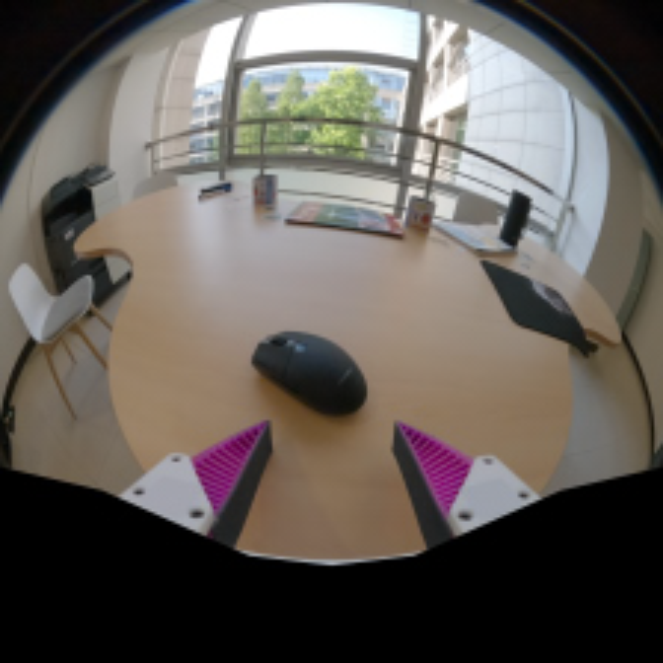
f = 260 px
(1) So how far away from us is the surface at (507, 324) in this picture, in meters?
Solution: about 0.348 m
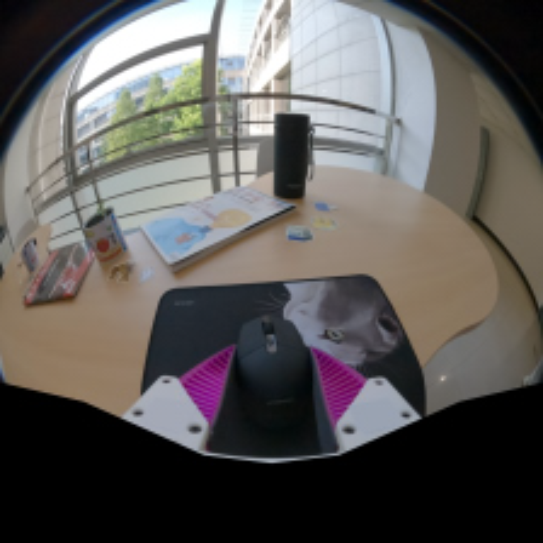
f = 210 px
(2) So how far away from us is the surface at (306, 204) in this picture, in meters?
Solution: about 0.474 m
